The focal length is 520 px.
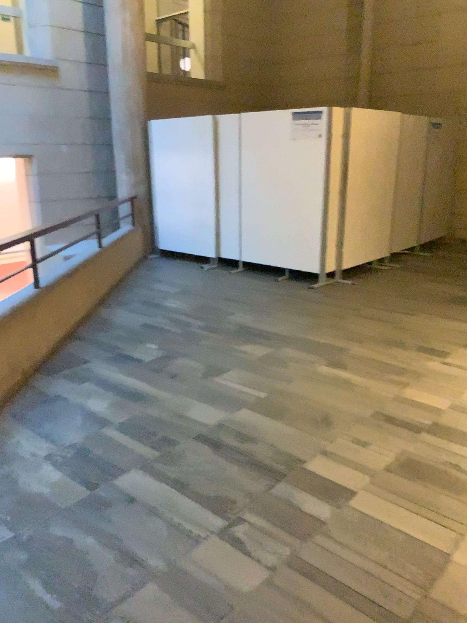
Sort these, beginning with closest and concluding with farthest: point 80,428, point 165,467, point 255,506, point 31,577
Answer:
point 31,577 < point 255,506 < point 165,467 < point 80,428

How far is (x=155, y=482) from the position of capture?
94.4 inches

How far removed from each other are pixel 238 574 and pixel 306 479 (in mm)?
651

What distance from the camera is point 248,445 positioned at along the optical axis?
2695mm

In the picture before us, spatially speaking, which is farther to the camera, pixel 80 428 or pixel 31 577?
pixel 80 428

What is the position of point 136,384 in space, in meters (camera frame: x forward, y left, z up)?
(3.44, 0.64, -0.53)

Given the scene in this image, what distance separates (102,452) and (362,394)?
5.28 ft

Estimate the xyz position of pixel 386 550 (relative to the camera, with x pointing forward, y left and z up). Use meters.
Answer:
(1.99, -0.59, -0.94)

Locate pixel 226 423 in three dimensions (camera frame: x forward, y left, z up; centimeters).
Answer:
(292, 4, -67)

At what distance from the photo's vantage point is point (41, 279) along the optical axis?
13.1 feet

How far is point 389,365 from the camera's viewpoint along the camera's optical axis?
370 cm

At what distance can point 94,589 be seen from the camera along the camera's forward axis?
181 cm

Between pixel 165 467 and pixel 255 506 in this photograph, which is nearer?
pixel 255 506

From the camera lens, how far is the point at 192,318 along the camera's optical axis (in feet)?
15.6

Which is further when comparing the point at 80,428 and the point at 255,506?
the point at 80,428

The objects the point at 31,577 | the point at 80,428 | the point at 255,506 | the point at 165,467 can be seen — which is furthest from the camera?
the point at 80,428

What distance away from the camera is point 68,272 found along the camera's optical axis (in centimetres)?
452

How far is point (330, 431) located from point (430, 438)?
1.72 feet

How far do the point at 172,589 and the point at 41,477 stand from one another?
38.1 inches

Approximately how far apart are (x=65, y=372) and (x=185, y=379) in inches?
33.6

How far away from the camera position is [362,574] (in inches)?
73.8

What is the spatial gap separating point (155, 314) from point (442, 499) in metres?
3.16

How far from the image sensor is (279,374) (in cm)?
356
